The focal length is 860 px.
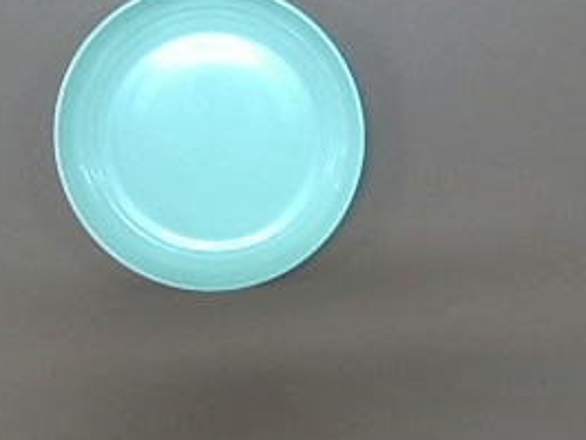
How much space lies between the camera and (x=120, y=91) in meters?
0.559

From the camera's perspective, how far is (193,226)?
572 mm

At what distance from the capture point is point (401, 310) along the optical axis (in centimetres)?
58.8

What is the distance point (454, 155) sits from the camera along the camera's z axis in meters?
0.571

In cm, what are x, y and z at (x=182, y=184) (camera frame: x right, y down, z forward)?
(-7.4, -2.4, 56.9)

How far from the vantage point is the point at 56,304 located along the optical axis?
58.5cm

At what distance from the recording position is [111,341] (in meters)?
0.590

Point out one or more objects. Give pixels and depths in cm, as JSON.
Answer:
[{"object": "green plate", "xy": [206, 135], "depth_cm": 56.4}]

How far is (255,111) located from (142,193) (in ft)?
0.304

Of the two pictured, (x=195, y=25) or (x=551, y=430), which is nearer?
(x=195, y=25)

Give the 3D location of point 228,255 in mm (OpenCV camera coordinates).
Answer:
(-43, 23, 569)

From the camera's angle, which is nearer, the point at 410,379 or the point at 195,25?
the point at 195,25

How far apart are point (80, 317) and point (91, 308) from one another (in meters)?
0.010

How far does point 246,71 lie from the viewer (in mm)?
558

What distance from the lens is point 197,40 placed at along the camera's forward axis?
1.817 feet

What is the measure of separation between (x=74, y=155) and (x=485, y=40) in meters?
0.277

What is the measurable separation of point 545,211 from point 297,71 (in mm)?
190
